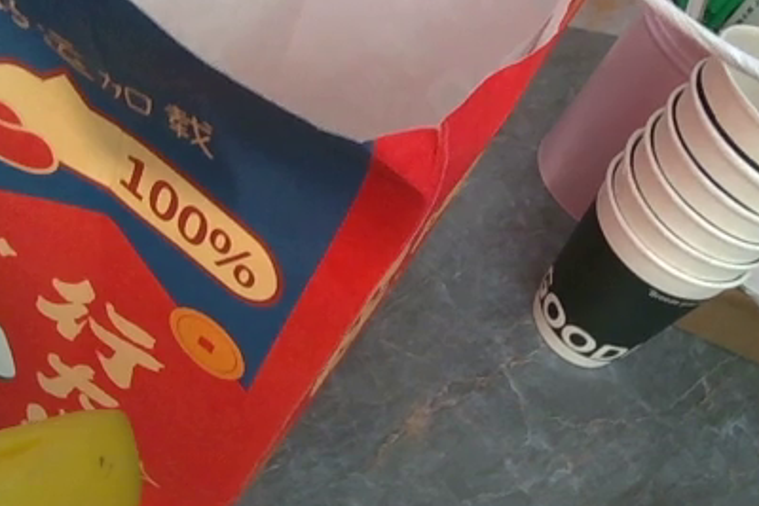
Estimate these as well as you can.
**which way to nudge the arm for the bag at pixel (x=120, y=188), left or right
1. right
2. left**
2

**How far forward must the end effector still travel before its fingertips come level with the bag at pixel (x=120, y=188)?
1. 0.029 m
2. 0.058 m**
2

